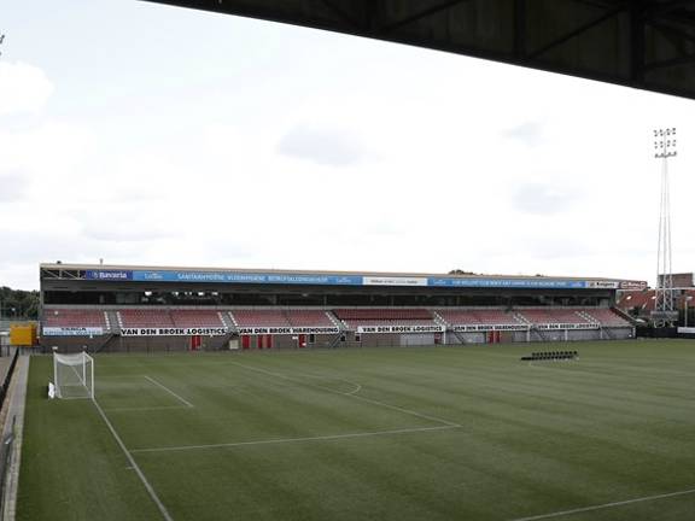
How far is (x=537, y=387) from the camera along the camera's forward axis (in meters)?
35.0

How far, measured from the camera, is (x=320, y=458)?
1870 centimetres

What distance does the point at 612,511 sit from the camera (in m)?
14.4

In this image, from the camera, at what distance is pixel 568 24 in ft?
36.9

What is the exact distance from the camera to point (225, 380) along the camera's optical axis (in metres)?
37.5

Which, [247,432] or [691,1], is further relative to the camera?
[247,432]

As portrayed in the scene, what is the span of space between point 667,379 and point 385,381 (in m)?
16.7

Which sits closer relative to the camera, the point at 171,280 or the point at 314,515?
the point at 314,515

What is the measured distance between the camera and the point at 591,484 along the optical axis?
16.5 m

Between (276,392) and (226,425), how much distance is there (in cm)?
898

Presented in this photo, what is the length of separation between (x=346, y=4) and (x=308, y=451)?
13818 millimetres

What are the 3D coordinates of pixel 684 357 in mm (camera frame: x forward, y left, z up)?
(55498, -27648, -7981)

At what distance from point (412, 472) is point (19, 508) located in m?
9.37

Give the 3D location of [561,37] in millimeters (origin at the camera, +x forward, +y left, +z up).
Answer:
(11010, -3510, 3657)

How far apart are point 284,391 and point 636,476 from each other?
19.0 m

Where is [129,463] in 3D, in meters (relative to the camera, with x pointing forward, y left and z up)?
(17.91, 5.99, -5.59)

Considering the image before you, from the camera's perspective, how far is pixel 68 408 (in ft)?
88.9

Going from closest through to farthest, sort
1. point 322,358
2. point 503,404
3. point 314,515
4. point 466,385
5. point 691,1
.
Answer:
point 691,1 < point 314,515 < point 503,404 < point 466,385 < point 322,358

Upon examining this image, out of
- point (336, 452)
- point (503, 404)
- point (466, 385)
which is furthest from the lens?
point (466, 385)

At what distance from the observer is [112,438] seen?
21.2 meters

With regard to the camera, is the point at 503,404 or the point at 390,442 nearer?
the point at 390,442

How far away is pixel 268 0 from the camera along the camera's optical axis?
877cm

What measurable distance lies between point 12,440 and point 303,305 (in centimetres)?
5742
